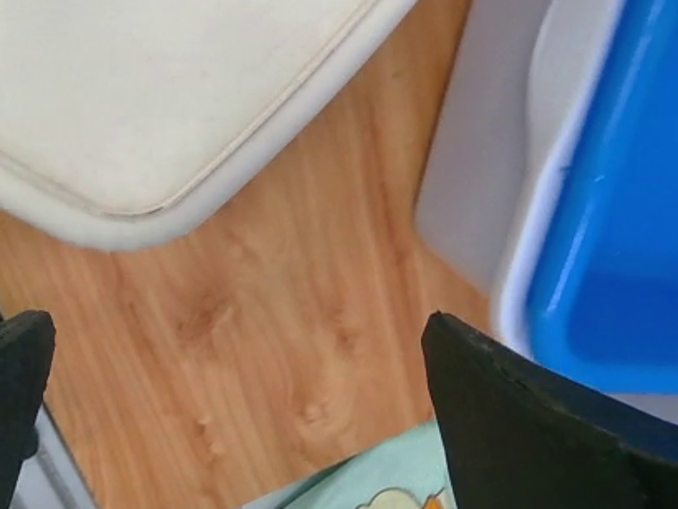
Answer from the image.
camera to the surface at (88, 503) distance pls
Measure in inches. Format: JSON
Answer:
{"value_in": 17.0}
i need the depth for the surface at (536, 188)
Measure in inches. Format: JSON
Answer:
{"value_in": 12.0}
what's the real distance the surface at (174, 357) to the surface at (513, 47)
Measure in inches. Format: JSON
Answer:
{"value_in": 10.9}
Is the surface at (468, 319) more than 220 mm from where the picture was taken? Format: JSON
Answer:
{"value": true}
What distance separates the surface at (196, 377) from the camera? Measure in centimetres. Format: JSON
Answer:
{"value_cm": 43.0}
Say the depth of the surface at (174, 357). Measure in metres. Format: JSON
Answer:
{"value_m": 0.419}
